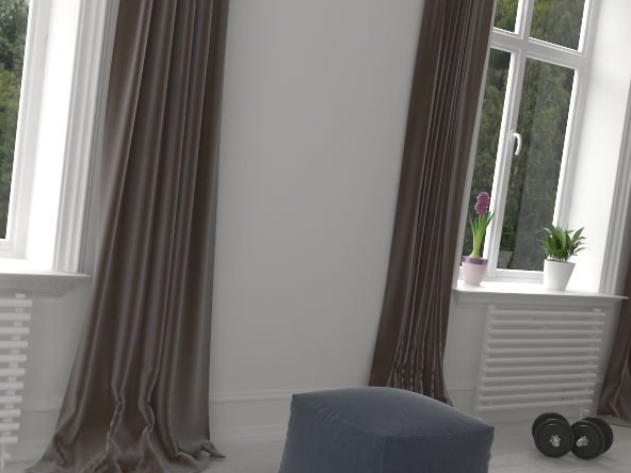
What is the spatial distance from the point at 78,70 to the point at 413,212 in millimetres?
1610

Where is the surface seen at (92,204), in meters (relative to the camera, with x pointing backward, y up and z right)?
(-3.39, 0.12, -0.80)

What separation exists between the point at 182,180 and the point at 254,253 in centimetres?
53

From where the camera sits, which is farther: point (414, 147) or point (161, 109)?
point (414, 147)

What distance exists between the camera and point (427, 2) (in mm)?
4156

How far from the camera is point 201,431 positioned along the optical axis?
12.1 feet

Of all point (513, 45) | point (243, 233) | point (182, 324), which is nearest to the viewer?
point (182, 324)

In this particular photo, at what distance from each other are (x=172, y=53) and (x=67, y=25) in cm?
38

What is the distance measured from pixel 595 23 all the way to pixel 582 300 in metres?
1.60

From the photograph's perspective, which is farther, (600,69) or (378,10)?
(600,69)

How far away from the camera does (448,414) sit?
316cm

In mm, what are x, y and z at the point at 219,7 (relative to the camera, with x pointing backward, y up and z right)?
(-3455, 834, -352)

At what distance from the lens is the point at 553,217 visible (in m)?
5.45

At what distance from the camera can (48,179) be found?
135 inches

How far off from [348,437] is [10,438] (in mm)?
1166

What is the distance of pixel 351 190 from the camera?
13.4ft

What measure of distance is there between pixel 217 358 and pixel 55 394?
68 cm

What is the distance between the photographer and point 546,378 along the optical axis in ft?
16.0

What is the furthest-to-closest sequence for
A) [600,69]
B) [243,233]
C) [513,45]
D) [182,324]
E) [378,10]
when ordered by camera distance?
1. [600,69]
2. [513,45]
3. [378,10]
4. [243,233]
5. [182,324]

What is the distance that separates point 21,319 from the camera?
3175 mm

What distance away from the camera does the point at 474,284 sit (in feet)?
15.8

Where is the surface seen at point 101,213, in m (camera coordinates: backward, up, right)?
(-3.30, 0.08, -0.75)

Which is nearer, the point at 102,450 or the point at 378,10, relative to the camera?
the point at 102,450
